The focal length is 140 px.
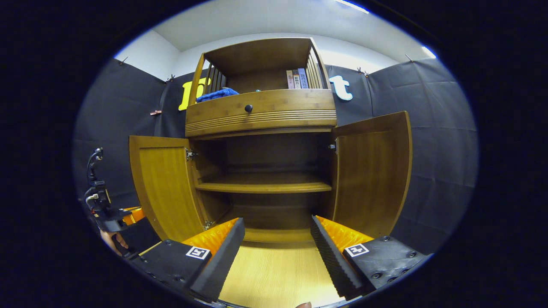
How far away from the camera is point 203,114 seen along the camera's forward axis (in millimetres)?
436

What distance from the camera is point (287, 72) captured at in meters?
0.627

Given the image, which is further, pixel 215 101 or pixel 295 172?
pixel 295 172

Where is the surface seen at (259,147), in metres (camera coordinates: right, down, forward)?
(-0.093, -0.069, 0.828)

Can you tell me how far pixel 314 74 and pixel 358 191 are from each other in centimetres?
64.5

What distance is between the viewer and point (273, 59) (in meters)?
0.626

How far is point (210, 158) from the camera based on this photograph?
2.075 ft

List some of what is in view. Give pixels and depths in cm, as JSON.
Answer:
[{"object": "blue cloth", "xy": [216, 93], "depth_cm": 46.4}, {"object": "wooden shoe cabinet", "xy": [261, 111], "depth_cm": 42.4}]

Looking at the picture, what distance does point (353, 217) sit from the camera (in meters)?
0.293

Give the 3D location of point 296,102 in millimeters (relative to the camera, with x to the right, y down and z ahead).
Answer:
(71, -206, 415)

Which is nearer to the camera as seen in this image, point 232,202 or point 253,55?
point 253,55

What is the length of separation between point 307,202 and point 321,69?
84.3 centimetres

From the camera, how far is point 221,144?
76.2 centimetres

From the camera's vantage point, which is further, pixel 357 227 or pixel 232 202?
pixel 232 202

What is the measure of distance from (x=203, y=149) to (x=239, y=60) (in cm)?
63.1

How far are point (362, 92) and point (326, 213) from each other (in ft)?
3.912

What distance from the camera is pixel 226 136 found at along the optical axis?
45.2 centimetres

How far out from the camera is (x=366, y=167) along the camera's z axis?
0.254m
